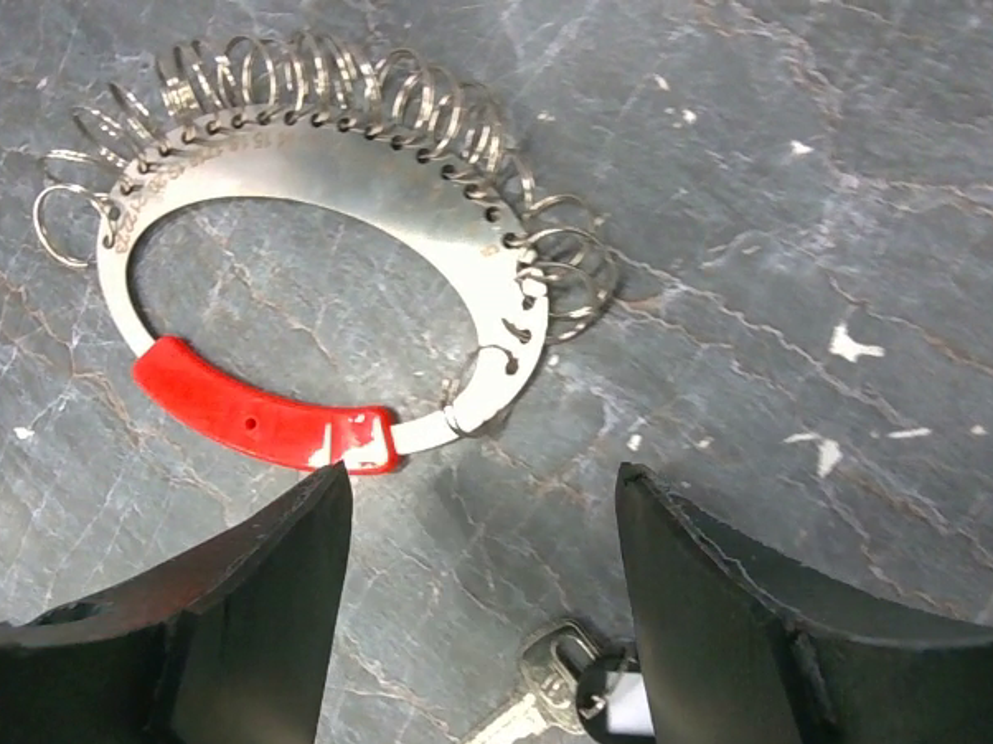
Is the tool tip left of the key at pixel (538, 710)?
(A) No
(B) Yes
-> (B) Yes
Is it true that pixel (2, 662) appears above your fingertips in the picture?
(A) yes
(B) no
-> (B) no
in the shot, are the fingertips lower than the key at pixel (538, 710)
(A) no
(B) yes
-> (A) no
